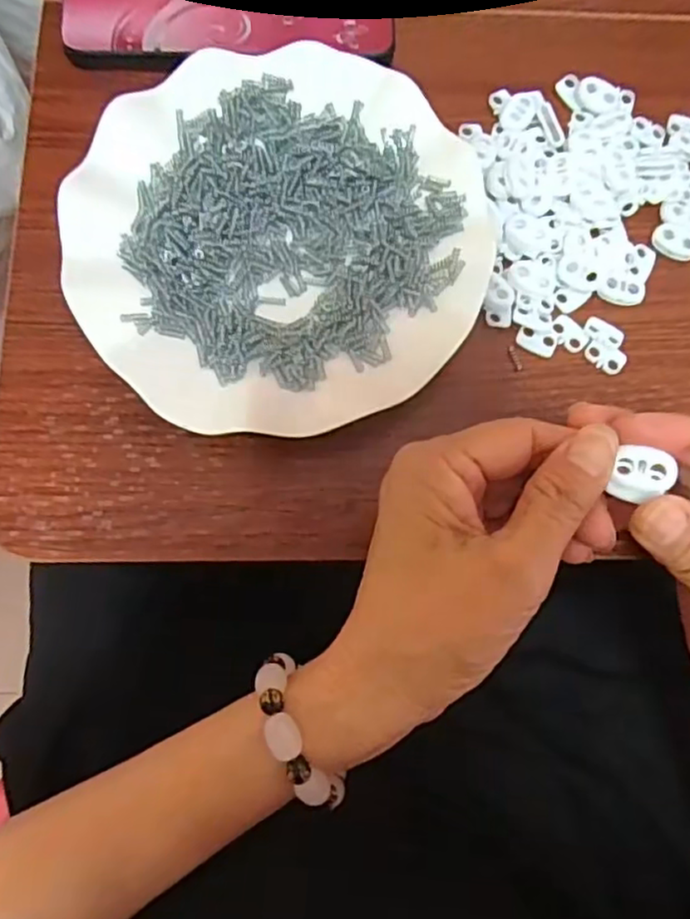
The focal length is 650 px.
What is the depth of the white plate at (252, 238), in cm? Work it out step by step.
Edges: (57, 227), (499, 230)
Actual span ≈ 20.1 cm
Apparent span = √((499 - 57)² + (230 - 227)²) = 442 px
Distance from the camera = focal length × actual span / apparent span = 650 × 20.1 / 442 = 29.6 cm
